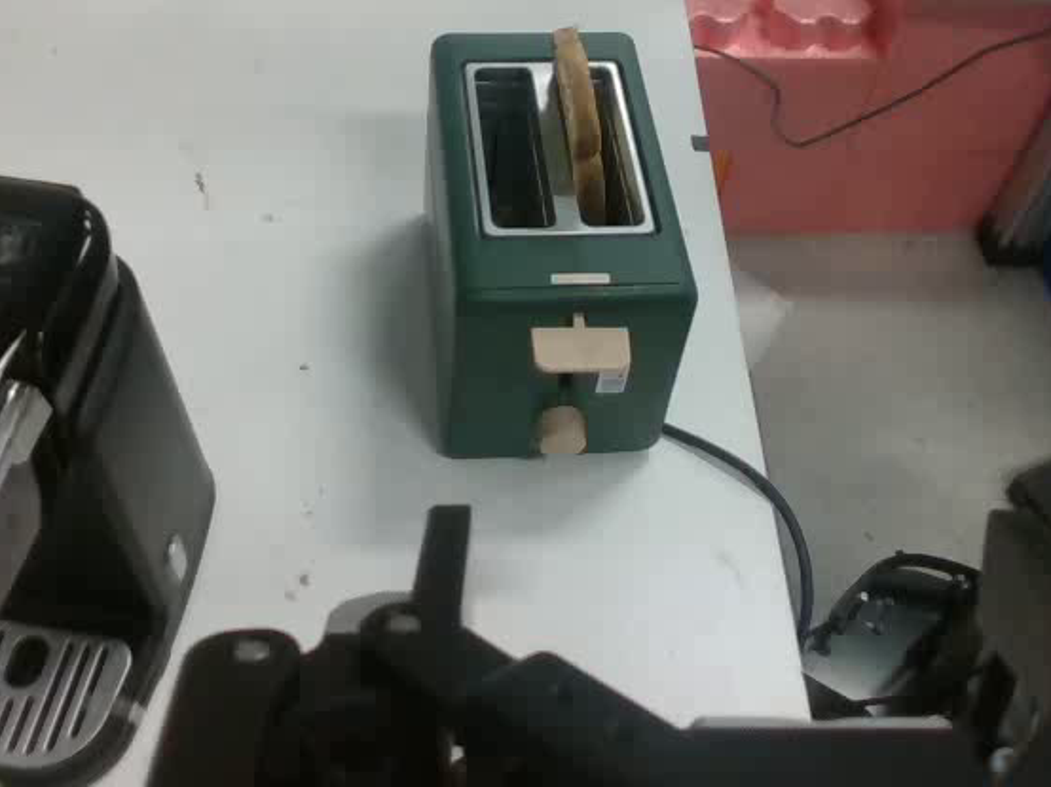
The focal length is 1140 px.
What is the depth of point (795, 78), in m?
1.49
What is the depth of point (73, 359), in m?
0.45
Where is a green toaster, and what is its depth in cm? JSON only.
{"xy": [562, 302], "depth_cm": 58.6}
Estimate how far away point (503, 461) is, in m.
0.71
